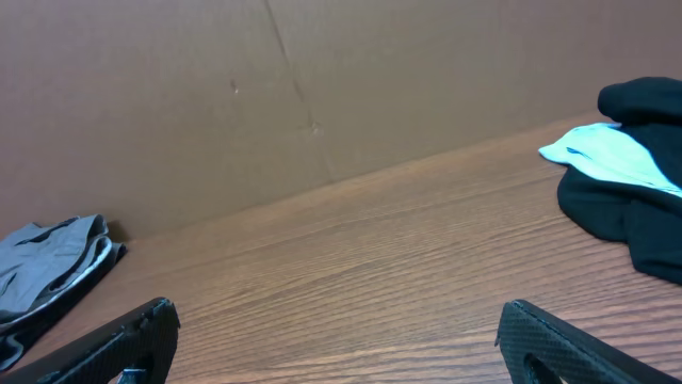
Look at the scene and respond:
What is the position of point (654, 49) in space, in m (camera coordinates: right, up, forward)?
(0.484, 0.215, 0.524)

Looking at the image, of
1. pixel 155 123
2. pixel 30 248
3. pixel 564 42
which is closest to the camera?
pixel 564 42

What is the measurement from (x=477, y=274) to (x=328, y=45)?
1.319 ft

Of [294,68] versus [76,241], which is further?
[76,241]

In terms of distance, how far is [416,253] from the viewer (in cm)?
39.6

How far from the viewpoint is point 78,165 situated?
0.658m

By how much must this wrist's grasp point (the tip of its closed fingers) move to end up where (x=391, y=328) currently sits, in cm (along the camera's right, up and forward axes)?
(4.9, -9.1, 22.0)

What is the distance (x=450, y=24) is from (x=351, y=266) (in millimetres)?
390

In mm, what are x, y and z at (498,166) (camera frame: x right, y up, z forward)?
(235, 35, 506)

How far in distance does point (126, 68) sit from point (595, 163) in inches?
27.56

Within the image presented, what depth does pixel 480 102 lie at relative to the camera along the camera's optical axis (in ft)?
1.881

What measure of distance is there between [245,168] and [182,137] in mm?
123

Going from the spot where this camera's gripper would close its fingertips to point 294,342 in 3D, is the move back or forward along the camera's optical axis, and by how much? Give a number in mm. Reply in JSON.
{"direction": "forward", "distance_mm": 244}

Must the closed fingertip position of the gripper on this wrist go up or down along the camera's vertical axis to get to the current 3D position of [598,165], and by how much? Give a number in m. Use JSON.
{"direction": "up", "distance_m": 0.064}

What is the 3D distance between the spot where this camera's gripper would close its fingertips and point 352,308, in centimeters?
27.3

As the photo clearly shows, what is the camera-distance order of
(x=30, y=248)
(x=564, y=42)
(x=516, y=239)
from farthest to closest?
(x=30, y=248) → (x=564, y=42) → (x=516, y=239)

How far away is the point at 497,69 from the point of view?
54.8 cm

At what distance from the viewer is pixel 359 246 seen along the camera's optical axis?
0.445m

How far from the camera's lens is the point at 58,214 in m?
0.716

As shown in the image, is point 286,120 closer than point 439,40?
No

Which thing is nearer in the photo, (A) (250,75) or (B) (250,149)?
(A) (250,75)

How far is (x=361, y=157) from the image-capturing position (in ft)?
2.065

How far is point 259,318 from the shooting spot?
1.272ft

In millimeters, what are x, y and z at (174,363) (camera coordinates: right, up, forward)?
(-177, -186, 370)

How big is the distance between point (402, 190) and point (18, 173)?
73.9cm

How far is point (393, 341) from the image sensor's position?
30.2 centimetres

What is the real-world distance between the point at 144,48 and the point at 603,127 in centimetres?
69.3
